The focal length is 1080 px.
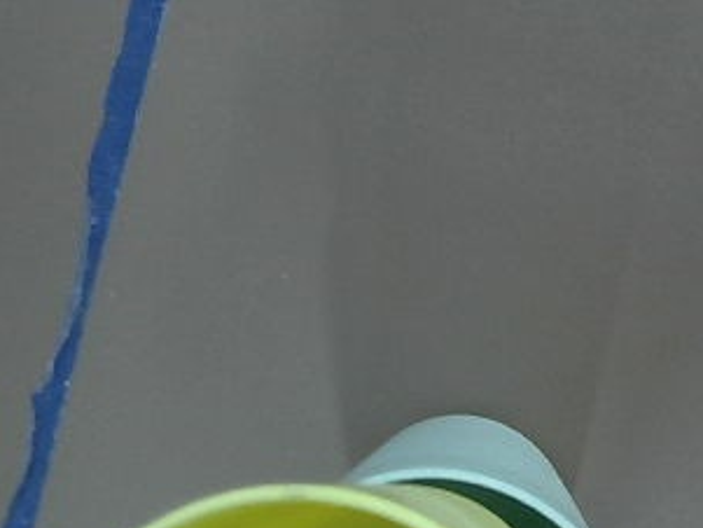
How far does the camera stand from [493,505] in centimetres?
24.5

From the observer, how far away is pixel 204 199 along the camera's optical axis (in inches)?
11.94

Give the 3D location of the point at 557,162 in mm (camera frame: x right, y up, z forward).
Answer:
(56, 27, 289)

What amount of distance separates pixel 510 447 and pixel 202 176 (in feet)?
0.363

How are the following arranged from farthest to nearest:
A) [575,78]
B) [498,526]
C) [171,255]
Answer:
[171,255] > [575,78] > [498,526]

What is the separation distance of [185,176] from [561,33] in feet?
0.362

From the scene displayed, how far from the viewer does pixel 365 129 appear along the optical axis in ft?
0.967

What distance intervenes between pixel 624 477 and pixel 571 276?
58 millimetres

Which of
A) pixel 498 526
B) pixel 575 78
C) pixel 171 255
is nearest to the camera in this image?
pixel 498 526

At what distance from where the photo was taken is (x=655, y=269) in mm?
290

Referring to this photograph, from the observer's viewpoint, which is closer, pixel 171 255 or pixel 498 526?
pixel 498 526

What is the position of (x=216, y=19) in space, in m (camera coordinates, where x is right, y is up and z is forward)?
(-0.037, 0.067, 0.296)

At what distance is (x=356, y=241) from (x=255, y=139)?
0.039 m

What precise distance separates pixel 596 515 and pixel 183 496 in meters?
0.114

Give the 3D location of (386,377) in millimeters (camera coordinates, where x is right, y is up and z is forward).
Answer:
(10, -31, 303)

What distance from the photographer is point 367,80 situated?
29.3cm

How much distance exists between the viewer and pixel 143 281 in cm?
30.9

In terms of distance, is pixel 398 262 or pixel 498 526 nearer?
pixel 498 526

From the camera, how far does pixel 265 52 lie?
295mm

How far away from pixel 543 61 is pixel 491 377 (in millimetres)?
88

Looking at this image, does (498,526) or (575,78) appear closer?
(498,526)

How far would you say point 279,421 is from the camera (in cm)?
30.9

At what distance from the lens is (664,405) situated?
0.295 m
